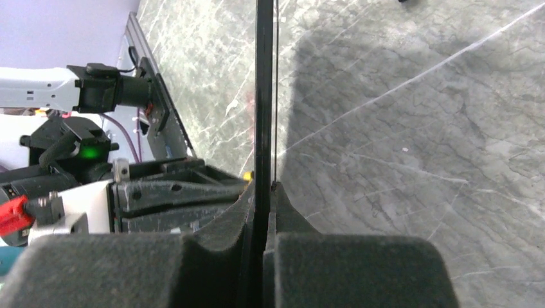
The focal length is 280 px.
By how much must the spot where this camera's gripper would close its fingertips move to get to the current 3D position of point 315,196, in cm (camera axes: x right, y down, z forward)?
(4.4, 2.5, 13.0)

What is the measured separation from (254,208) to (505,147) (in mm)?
168

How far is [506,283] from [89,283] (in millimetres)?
226

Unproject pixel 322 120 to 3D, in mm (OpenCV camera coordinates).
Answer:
(45, -31, 274)

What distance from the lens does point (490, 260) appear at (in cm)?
17.7

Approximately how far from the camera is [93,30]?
0.721 meters

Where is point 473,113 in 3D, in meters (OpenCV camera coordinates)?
(0.131, -0.026, 0.184)

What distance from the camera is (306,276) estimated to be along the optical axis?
30 millimetres

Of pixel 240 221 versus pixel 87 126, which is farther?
pixel 87 126

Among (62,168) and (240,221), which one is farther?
(62,168)

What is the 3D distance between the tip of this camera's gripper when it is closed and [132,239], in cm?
11.7

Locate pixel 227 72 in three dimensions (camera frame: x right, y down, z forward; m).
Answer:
(-0.072, -0.114, 0.398)

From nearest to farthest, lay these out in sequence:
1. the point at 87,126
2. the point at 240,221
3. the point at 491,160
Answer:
the point at 240,221 → the point at 491,160 → the point at 87,126

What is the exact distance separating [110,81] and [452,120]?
0.545 metres

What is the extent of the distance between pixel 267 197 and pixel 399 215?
152mm

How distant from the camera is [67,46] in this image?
718 millimetres

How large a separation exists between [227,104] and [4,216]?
10.46 inches

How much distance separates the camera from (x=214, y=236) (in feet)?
0.246

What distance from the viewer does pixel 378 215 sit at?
23.2cm

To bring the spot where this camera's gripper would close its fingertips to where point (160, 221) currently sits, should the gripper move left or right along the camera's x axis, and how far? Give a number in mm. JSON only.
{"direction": "left", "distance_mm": 95}

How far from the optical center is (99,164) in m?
0.309

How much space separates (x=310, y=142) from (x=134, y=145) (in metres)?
0.552

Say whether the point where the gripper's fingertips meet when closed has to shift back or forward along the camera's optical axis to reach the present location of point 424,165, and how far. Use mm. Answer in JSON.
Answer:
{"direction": "forward", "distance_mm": 57}

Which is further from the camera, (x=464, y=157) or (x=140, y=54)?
(x=140, y=54)

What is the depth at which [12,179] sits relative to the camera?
0.251m

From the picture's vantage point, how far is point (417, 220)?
0.688 ft

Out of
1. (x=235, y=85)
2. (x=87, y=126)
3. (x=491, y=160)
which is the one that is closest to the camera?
(x=491, y=160)
